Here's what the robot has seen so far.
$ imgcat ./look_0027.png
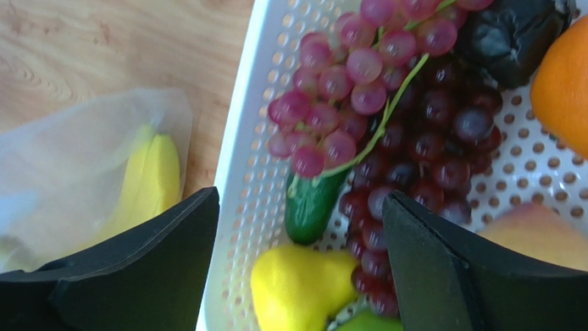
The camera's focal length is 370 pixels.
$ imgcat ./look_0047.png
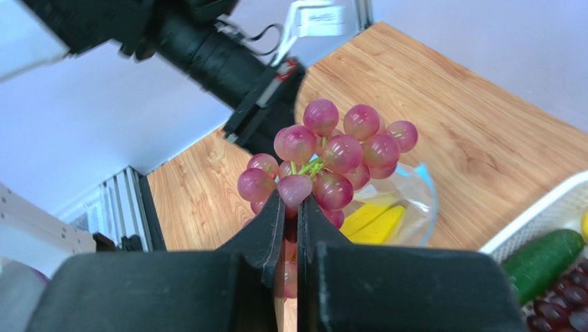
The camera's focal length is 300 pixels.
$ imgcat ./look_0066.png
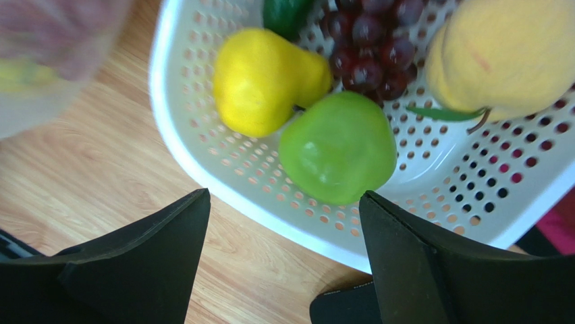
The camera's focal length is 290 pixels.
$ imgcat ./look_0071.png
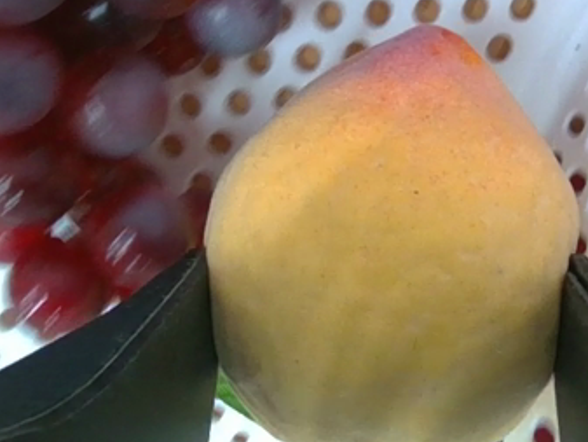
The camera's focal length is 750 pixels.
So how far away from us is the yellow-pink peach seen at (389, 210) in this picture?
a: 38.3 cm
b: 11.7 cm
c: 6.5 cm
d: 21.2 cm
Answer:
b
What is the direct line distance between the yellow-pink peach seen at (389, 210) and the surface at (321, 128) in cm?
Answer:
1.9 cm.
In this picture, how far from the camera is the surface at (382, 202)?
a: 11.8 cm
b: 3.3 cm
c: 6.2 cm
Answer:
a
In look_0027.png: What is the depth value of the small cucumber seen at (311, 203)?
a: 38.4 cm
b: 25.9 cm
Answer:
b
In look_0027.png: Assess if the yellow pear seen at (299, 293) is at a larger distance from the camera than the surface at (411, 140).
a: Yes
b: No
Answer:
a
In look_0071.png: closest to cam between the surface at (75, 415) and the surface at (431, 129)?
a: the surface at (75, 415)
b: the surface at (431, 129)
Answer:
a
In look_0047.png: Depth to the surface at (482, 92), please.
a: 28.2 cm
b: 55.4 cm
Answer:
b
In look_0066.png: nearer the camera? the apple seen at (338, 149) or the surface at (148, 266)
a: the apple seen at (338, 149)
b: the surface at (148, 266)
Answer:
b
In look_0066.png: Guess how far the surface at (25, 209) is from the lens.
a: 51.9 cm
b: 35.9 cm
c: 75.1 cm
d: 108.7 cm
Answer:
b
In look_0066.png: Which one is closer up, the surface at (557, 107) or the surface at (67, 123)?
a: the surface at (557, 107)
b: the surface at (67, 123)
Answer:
a
